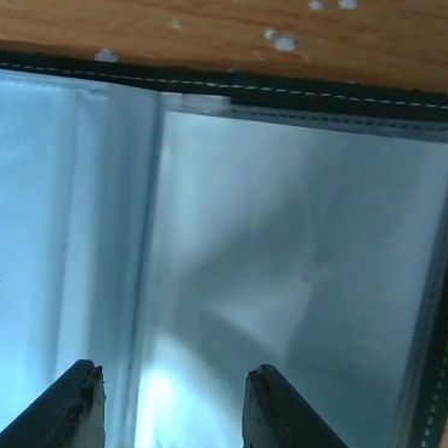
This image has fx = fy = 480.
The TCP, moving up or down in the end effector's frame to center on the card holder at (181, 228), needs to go 2 centimetres up.
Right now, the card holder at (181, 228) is 3 centimetres from the gripper tips.
